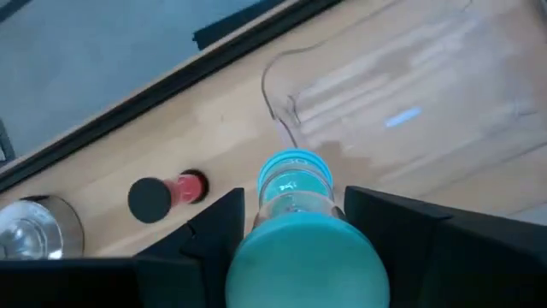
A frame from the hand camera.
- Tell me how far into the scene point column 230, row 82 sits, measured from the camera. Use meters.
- 0.36 m
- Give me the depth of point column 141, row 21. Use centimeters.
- 133 cm
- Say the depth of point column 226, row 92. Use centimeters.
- 36 cm
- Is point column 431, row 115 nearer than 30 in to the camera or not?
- yes
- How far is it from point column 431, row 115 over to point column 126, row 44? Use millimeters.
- 1451 mm
